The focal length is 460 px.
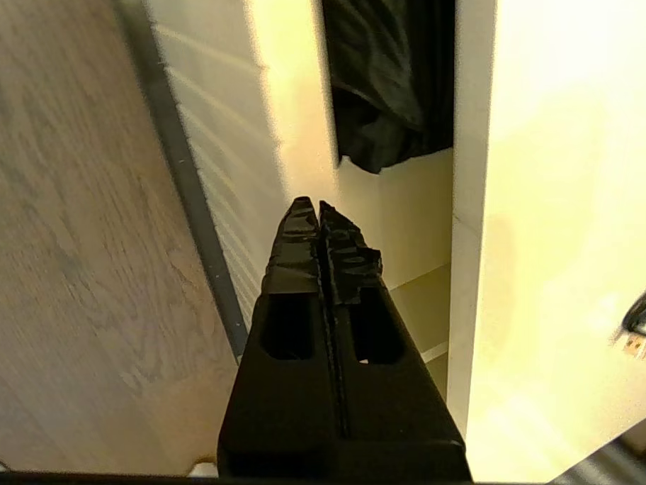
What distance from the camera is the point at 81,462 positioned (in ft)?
2.23

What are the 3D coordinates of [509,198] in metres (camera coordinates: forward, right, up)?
(0.191, 0.074, 0.018)

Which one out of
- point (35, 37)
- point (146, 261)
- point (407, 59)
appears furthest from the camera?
point (146, 261)

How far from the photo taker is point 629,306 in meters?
0.31

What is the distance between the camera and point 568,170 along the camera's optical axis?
20.2 cm

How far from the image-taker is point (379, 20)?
18.7 cm

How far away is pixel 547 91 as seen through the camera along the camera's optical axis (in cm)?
17.4

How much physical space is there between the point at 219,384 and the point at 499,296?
630 millimetres

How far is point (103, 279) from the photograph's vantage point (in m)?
0.57

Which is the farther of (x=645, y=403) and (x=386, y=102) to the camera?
(x=645, y=403)

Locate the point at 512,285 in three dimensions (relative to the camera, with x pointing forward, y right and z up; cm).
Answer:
(22.5, 8.8, -2.0)

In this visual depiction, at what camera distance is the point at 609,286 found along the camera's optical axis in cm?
27.8

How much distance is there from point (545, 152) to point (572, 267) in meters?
0.08

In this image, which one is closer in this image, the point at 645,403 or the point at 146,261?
the point at 645,403

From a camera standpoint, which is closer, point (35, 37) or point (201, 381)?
point (35, 37)

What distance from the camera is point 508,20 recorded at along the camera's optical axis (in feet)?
0.49

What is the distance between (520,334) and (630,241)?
0.256 ft

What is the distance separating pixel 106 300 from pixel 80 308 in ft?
0.11

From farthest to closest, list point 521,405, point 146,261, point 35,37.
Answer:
point 146,261 → point 35,37 → point 521,405

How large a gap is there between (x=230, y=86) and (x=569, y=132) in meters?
0.13

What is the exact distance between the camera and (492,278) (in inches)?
8.39

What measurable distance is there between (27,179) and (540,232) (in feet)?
1.64

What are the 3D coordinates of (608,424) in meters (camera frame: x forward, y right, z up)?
(0.407, 0.238, -0.153)
